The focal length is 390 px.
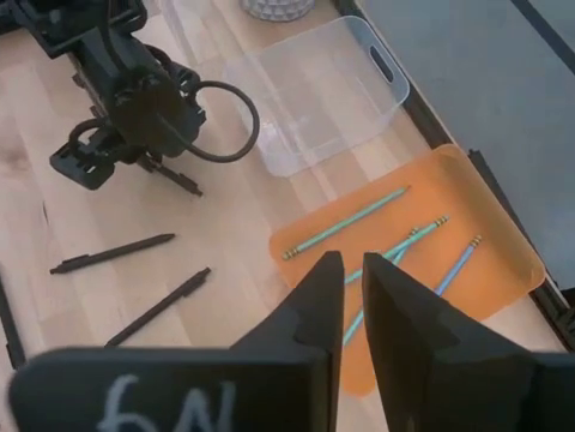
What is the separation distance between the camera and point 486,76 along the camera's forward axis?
59.86 inches

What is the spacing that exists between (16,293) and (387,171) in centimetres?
47.1

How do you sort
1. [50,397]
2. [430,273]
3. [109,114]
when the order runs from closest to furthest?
1. [50,397]
2. [109,114]
3. [430,273]

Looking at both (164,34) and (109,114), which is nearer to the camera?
(109,114)

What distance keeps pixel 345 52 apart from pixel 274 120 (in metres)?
0.153

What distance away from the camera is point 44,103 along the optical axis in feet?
1.791

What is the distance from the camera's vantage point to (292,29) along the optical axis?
57.5 cm

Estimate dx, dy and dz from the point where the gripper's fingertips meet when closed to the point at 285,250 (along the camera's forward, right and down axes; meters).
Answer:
(0.364, -0.019, 0.023)

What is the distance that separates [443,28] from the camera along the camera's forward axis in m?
1.600

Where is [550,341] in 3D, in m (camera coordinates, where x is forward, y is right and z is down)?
(0.431, 0.309, 0.147)

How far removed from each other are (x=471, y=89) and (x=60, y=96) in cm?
146.3

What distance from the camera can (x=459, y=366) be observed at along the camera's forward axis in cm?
5.3

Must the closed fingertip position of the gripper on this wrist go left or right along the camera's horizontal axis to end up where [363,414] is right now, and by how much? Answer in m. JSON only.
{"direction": "right", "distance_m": 0.066}

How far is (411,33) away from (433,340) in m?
1.800

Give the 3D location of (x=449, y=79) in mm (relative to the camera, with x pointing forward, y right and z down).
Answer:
(1520, 660, -552)

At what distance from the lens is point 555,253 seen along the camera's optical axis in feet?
4.219

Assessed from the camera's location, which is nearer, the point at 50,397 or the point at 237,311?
the point at 50,397

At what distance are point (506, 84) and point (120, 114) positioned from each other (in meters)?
1.636

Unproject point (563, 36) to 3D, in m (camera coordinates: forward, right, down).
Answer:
(1.569, 1.192, -0.773)

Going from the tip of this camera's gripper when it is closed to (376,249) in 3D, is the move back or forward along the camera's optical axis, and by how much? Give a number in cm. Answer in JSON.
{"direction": "forward", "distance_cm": 36.2}

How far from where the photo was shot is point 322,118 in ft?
1.732

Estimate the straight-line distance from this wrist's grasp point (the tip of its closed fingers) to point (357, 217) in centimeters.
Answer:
37.8

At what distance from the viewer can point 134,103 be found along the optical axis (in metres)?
0.311

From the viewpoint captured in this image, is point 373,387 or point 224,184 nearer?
point 373,387

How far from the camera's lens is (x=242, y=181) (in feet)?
1.653

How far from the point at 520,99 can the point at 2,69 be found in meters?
1.642

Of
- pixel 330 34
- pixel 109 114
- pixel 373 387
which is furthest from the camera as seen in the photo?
pixel 330 34
